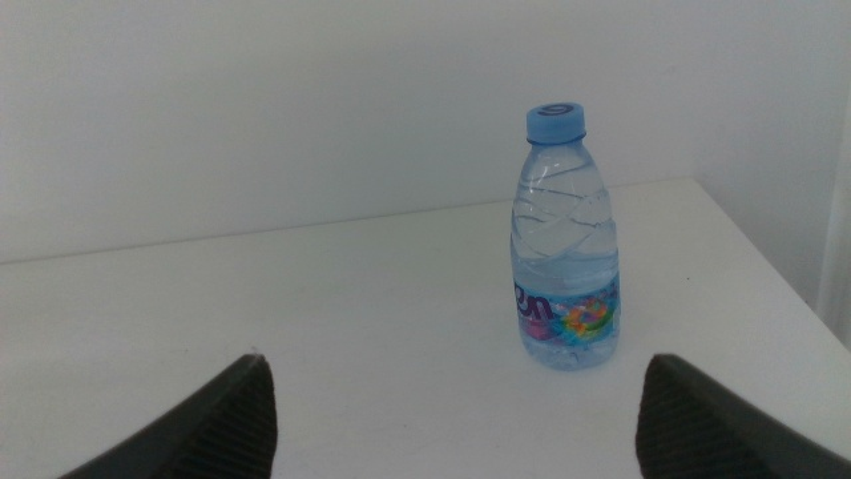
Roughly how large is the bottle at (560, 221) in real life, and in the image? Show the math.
Real size ≈ 16.0 cm
Edge pixels: (549, 104), (575, 369)
Size in pixels = sqrt((575 - 549)^2 + (369 - 104)^2) = 266 px
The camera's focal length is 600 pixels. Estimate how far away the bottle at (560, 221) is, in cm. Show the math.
Distance from the camera = focal length * real size / size in pixels = 600 * 16.0 / 266 = 36.1 cm
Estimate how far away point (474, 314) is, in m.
0.453
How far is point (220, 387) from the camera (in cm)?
9.9
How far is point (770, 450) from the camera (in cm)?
8.1
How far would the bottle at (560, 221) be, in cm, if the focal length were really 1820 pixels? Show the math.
Distance from the camera = focal length * real size / size in pixels = 1820 * 16.0 / 266 = 109.5 cm
